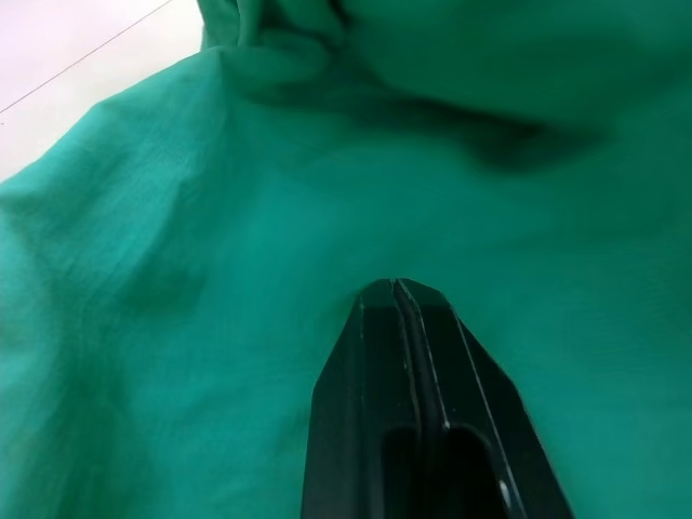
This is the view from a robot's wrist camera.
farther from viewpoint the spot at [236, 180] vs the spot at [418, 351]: The spot at [236, 180]
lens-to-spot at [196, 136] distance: 3.9 inches
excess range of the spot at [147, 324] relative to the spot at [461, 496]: 1.1 inches
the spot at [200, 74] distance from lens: 4.1 inches
